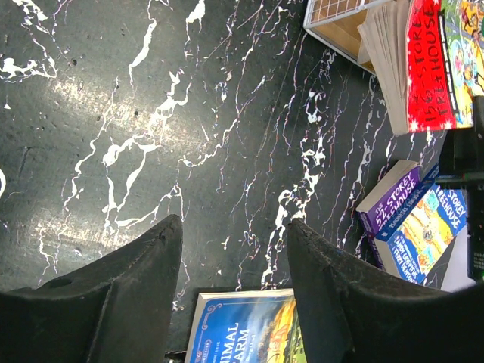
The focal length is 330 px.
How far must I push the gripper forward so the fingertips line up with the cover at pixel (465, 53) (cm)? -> roughly 24.1 centimetres
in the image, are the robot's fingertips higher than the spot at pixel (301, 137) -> no
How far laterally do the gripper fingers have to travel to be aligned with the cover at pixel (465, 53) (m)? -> right 0.241 metres
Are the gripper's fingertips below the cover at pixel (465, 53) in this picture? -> yes
